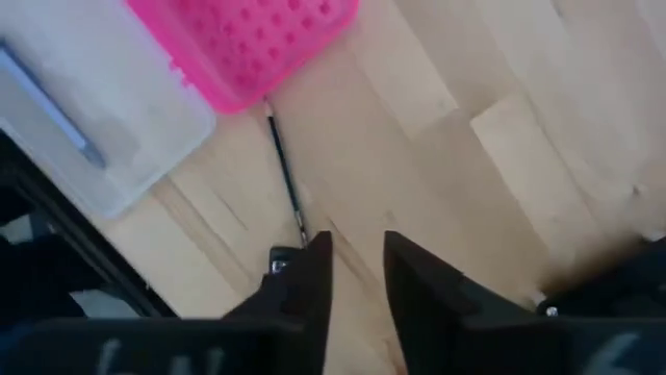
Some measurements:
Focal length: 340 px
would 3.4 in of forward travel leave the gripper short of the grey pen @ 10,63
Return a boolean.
true
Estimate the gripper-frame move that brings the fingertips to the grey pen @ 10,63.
left by 27.4 cm, up by 5.6 cm and forward by 19.4 cm
